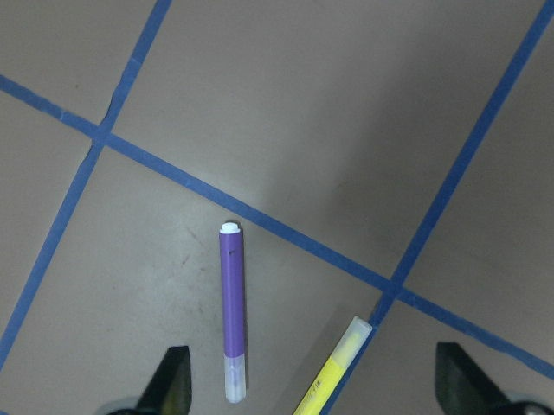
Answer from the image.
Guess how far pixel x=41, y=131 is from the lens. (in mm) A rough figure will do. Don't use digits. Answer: two hundred ninety-one millimetres
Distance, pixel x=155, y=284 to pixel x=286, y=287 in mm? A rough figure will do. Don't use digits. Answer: ninety-nine millimetres
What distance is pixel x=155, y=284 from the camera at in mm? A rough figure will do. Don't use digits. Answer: three hundred three millimetres
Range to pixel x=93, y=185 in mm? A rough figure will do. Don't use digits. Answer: two hundred ninety-five millimetres
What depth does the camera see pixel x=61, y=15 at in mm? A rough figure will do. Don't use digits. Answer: two hundred eighty-one millimetres
